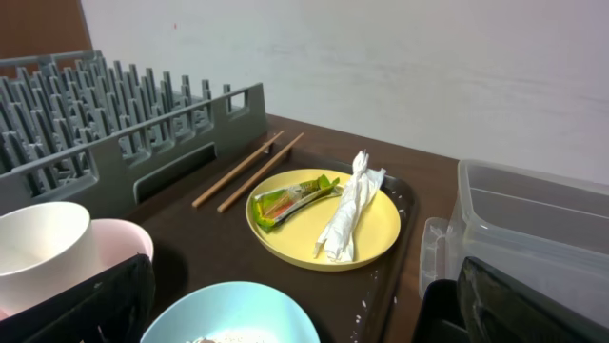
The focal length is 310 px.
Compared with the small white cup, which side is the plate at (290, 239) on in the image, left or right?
Right.
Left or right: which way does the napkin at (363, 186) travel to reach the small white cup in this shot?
Left.
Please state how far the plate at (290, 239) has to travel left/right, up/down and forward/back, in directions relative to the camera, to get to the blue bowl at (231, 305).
4.2 cm to the left, 2.7 cm down, 10.9 cm back.
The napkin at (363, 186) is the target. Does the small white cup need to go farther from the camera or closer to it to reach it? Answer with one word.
Farther.
